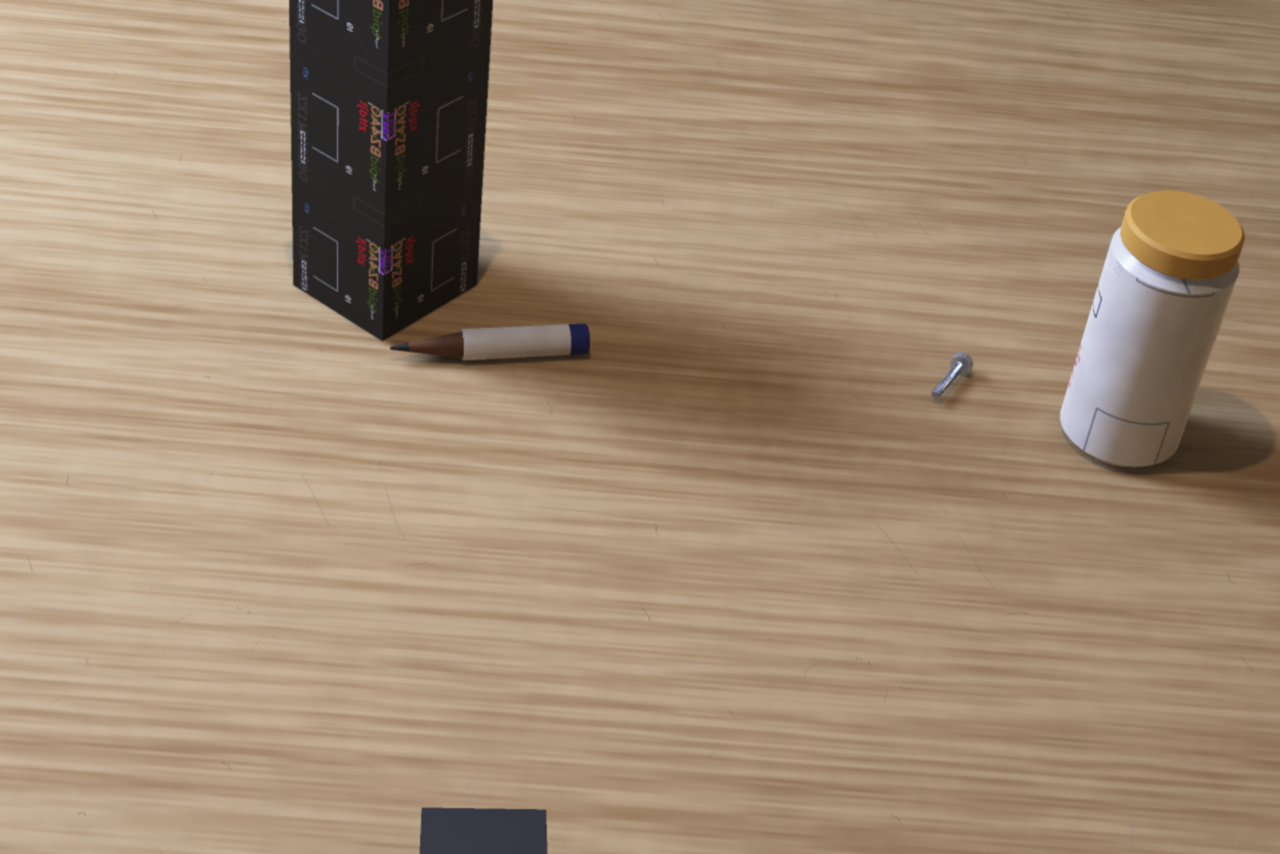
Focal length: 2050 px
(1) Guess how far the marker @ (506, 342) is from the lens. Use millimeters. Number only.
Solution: 1075
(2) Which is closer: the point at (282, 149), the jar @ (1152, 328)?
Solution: jar @ (1152, 328)
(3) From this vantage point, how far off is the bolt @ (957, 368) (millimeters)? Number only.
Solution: 1104
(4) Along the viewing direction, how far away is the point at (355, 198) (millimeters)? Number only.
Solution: 1043
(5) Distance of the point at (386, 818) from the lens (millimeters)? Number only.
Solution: 847
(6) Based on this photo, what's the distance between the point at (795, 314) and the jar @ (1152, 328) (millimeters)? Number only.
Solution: 214
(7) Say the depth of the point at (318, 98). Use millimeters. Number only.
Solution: 1025
